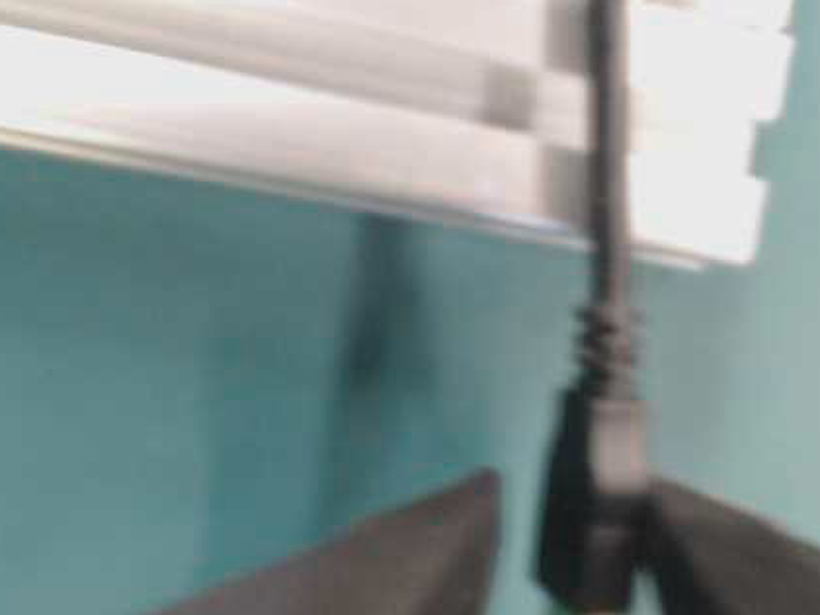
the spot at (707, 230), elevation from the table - 1.0 in.
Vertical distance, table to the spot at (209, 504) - 0.0 in.
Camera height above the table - 7.2 in.
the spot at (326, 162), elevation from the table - 0.9 in.
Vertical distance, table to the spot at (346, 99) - 0.9 in.
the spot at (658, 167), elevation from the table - 1.0 in.
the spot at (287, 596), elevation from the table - 3.9 in.
